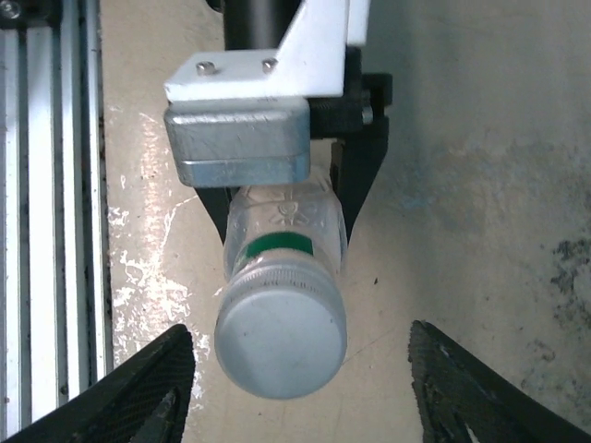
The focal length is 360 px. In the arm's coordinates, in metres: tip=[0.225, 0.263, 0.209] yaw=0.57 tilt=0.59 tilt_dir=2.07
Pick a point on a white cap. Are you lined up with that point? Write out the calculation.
White cap: pixel (280, 339)
Where the gripper would land: (300, 337)
Offset right in the picture ≈ -0.006 m
Offset up in the picture ≈ -0.001 m
Picture right, in the arm's axes = (cos(yaw), sin(yaw)) = (cos(0.57), sin(0.57)) = (0.842, 0.540)
Picture up, in the arm's axes = (-sin(yaw), cos(yaw)) = (-0.540, 0.842)
Move = offset right · picture right + offset up · picture up = -0.006 · (0.842, 0.540) + (-0.001) · (-0.540, 0.842) = (-0.005, -0.004) m
Goal = tip + move = (0.225, 0.263) + (-0.005, -0.004) = (0.220, 0.259) m
Length of the move = √((-0.005)² + (-0.004)²) = 0.006 m
Lined up (within 0.02 m)? 0.006 < 0.02, so yes
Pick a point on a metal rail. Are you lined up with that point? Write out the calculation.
Metal rail: pixel (54, 297)
Where the gripper would land: (300, 337)
Offset right in the picture ≈ -0.196 m
Offset up in the picture ≈ -0.010 m, ignoring height (the point only appears above the landing spot because of the viewpoint)
Picture right, in the arm's axes = (cos(yaw), sin(yaw)) = (cos(0.57), sin(0.57)) = (0.842, 0.540)
Picture up, in the arm's axes = (-sin(yaw), cos(yaw)) = (-0.540, 0.842)
Move = offset right · picture right + offset up · picture up = -0.196 · (0.842, 0.540) + (-0.010) · (-0.540, 0.842) = (-0.160, -0.114) m
Goal = tip + move = (0.225, 0.263) + (-0.160, -0.114) = (0.065, 0.149) m
Length of the move = √((-0.160)² + (-0.114)²) = 0.196 m
Lined up (within 0.02 m)? 0.196 ≥ 0.02, so no
